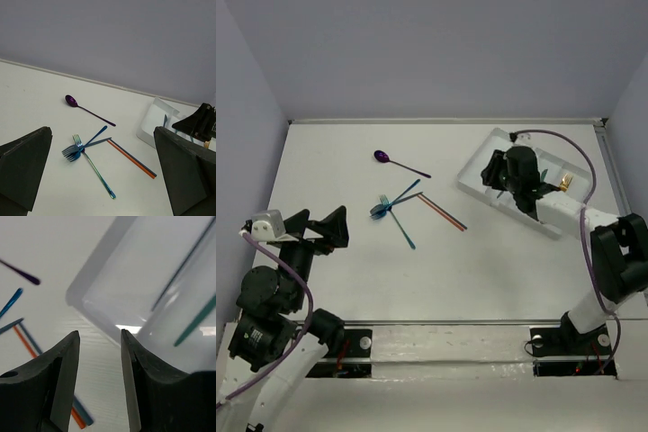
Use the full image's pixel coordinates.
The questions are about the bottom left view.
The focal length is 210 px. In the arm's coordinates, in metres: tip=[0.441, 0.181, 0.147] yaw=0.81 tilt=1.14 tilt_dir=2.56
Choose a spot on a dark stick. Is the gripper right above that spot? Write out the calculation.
Dark stick: pixel (193, 248)
Where the gripper would land: (138, 343)
Error right in the picture ≈ 0.074 m
Error up in the picture ≈ 0.109 m
Picture right, in the arm's axes = (cos(yaw), sin(yaw)) = (cos(0.81), sin(0.81)) = (0.689, 0.724)
Picture up, in the arm's axes = (-sin(yaw), cos(yaw)) = (-0.724, 0.689)
Move = error right · picture right + error up · picture up = 0.074 · (0.689, 0.724) + 0.109 · (-0.724, 0.689) = (-0.028, 0.129) m
Goal = tip + move = (0.441, 0.181) + (-0.028, 0.129) = (0.413, 0.310) m
Distance to move = √((-0.028)² + 0.129²) = 0.132 m
Lined up (within 0.02 m)? 0.132 ≥ 0.02, so no
